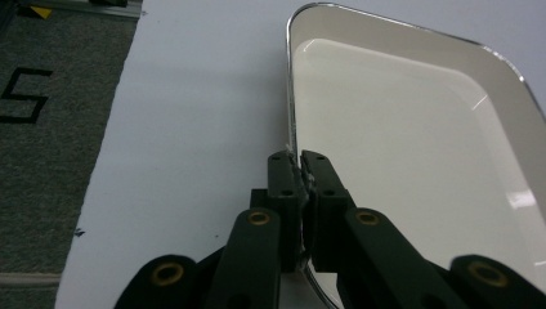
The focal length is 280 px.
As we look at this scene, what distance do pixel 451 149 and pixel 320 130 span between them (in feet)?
0.251

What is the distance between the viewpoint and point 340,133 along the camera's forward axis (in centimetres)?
14.4

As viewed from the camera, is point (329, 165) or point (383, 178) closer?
point (329, 165)

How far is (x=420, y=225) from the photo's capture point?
0.400 ft

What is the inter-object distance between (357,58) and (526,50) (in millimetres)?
150

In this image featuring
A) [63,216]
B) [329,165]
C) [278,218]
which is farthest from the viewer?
[63,216]

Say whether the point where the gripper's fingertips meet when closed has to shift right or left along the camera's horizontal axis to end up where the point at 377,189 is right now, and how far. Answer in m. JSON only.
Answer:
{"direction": "right", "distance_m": 0.039}

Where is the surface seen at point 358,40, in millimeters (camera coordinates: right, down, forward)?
(53, -71, 173)

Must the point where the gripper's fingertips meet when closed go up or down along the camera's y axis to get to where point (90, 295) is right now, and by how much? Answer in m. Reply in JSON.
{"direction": "down", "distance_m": 0.044}

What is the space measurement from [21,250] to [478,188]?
83.0 centimetres

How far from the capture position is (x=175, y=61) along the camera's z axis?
0.507 feet

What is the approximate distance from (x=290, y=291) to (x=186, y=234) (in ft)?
0.154

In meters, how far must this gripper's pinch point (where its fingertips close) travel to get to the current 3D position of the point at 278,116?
0.043

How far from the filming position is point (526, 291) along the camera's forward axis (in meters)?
0.049

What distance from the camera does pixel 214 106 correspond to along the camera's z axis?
0.475 ft

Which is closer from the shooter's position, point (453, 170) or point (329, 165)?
point (329, 165)

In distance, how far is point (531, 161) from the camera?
0.491 feet

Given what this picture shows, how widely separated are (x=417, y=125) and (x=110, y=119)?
0.539 ft

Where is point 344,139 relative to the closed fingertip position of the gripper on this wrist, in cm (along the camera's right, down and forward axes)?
(2.7, -1.5, 2.8)

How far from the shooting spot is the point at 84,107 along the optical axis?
2.575 ft

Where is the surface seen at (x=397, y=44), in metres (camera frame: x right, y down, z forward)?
(0.078, -0.069, 0.174)

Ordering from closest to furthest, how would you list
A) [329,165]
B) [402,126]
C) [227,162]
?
[329,165] → [227,162] → [402,126]

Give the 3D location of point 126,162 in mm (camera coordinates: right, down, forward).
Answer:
(-66, 4, 125)

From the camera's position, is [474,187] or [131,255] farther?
[474,187]

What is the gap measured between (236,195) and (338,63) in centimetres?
10.3

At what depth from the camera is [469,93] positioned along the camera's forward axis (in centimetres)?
17.9

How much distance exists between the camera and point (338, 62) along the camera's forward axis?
17.0 cm
